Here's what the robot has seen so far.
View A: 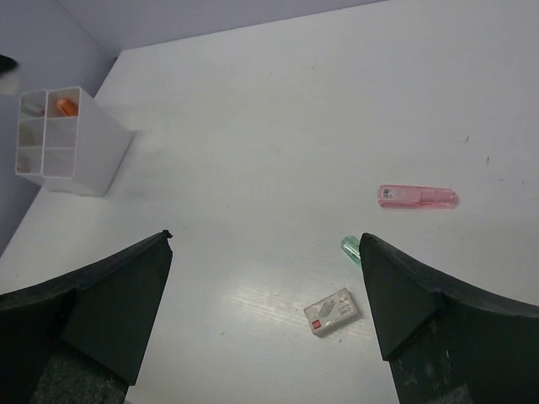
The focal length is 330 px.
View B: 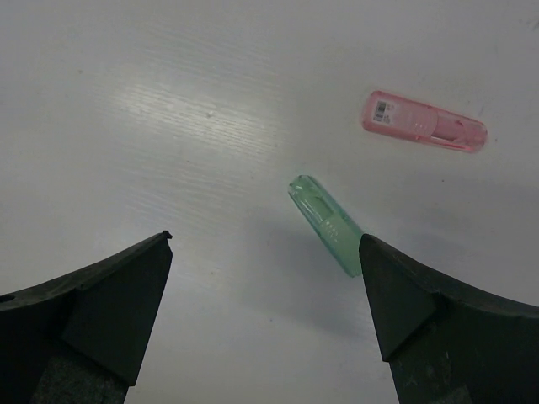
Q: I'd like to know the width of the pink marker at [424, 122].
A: 26 millimetres
